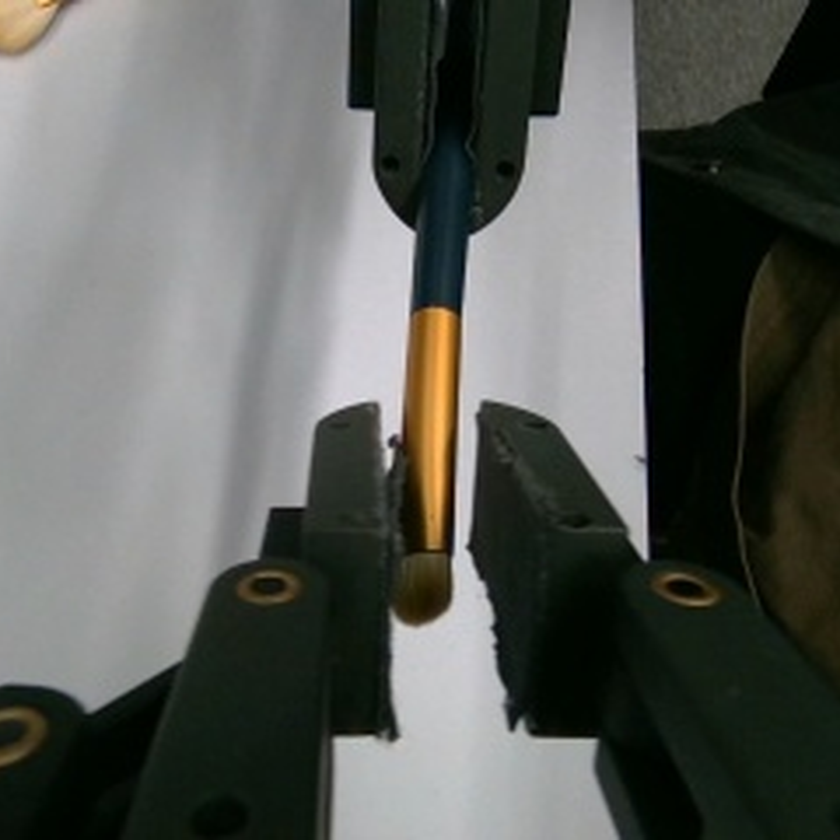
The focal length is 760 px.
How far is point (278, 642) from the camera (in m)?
0.064
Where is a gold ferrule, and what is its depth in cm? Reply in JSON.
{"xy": [432, 358], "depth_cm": 9.8}
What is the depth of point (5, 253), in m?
0.207
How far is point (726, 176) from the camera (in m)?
0.352
